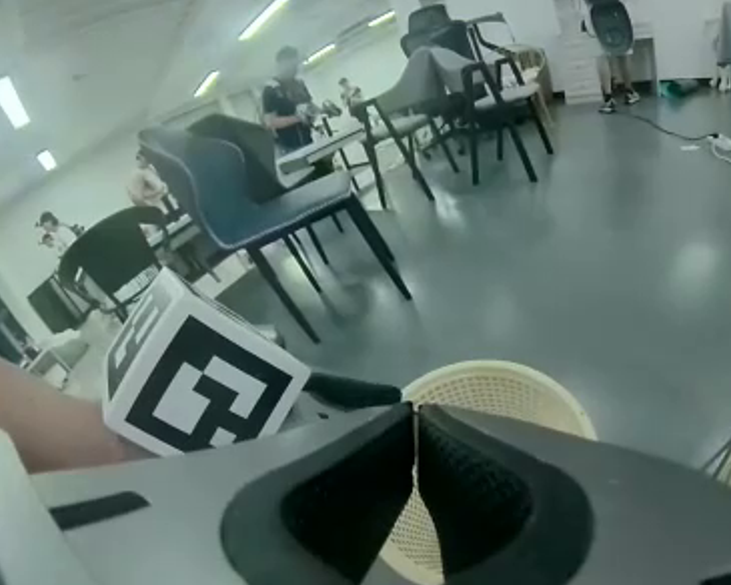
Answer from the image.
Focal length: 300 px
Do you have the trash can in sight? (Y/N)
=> Y
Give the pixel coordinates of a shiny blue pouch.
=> no shiny blue pouch visible
